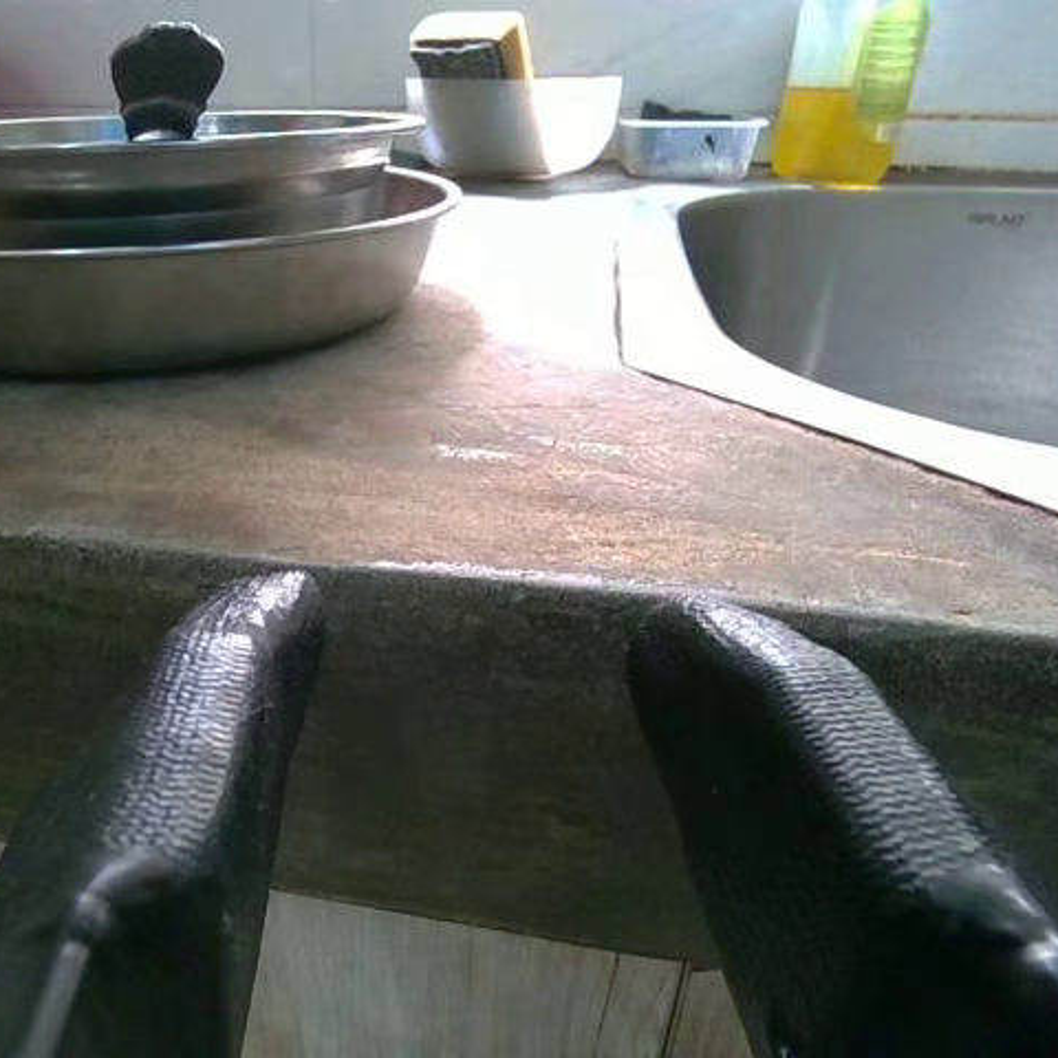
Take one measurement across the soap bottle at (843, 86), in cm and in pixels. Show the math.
True size ≈ 6.9 cm
Endpoints: (789, 76), (908, 99)
Size in pixels = √((908 − 789)² + (99 − 76)²) = 121 px
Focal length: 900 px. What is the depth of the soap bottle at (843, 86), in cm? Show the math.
Distance from the camera = focal length × true size / size in pixels = 900 × 6.9 / 121 = 51.3 cm
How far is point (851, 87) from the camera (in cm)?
52.6
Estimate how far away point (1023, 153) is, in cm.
58.0
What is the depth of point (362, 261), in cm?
22.1
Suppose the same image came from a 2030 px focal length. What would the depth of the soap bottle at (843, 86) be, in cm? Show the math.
Distance from the camera = focal length × true size / size in pixels = 2030 × 6.9 / 121 = 115.8 cm
